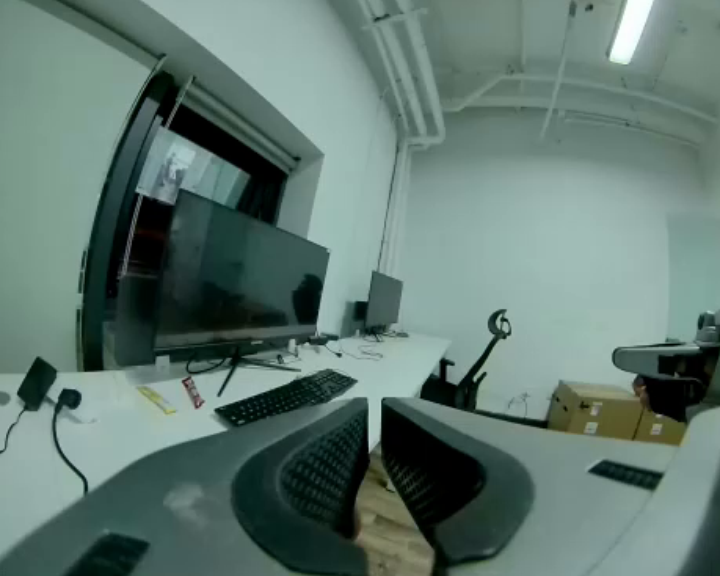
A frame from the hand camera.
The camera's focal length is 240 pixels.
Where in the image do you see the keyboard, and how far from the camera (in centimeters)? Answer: (284, 396), 53.7 cm
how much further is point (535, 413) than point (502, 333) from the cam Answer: Just about 44.4 cm.
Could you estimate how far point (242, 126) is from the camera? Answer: 86.0 cm.
